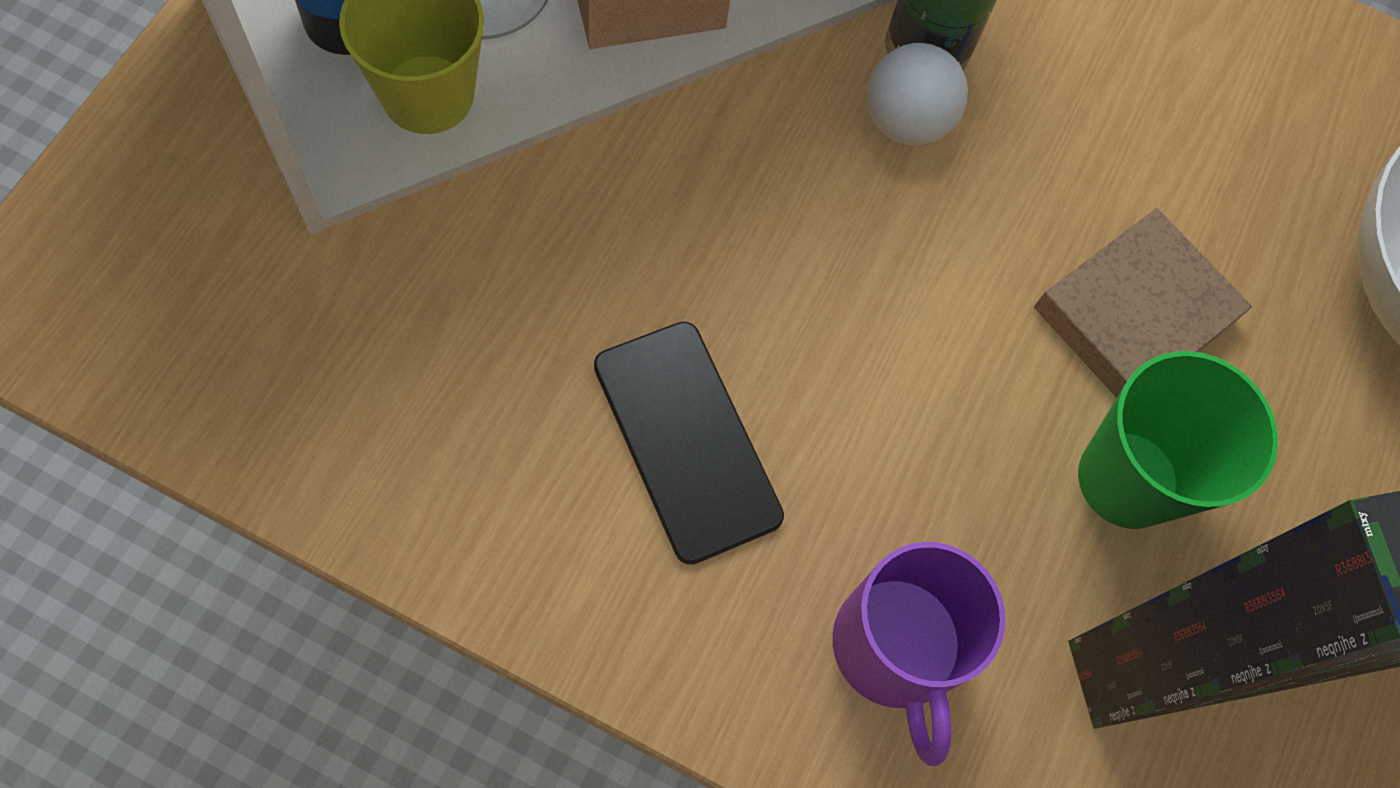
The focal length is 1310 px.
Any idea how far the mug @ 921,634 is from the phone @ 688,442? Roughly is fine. 7 in
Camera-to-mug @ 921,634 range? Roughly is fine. 31 in
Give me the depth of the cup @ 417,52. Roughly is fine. 34 in
